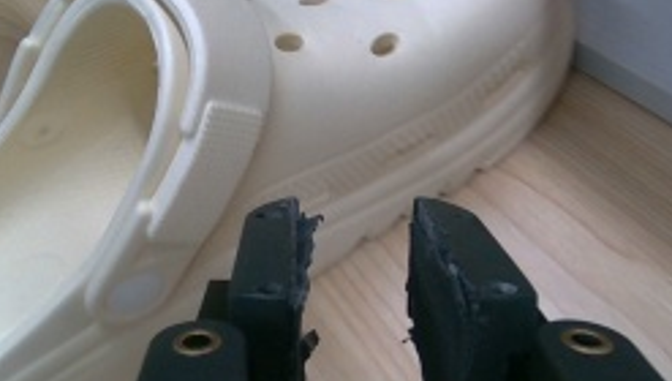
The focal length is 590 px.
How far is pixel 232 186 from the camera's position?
0.144 meters

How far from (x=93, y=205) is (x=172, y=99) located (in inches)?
3.47

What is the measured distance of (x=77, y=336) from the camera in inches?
6.09

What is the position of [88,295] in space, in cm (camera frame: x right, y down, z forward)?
(-6.3, 2.6, 14.5)

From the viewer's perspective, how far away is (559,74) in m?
0.215

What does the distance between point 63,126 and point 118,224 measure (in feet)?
0.244

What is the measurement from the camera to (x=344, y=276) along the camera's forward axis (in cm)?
20.2

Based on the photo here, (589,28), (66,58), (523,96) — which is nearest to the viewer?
(66,58)

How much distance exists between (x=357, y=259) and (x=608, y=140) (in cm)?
9.5

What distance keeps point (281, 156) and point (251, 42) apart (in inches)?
1.18

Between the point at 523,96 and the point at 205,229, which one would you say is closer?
the point at 205,229

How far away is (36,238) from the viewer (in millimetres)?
195

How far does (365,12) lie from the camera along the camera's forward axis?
6.65 inches

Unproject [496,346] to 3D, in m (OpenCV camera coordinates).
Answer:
(0.021, 0.020, 0.077)

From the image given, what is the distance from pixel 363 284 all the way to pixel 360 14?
3.39 inches

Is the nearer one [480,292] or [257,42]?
[480,292]

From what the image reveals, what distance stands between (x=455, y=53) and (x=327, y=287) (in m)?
0.086

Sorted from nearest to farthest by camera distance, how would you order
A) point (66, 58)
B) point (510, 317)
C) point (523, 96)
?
point (510, 317), point (66, 58), point (523, 96)

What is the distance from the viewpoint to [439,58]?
0.563ft

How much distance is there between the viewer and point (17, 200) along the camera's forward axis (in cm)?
19.4

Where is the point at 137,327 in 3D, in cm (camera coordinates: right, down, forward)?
(-5.6, 3.9, 16.3)

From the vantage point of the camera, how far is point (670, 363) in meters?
0.168

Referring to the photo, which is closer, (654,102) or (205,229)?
(205,229)
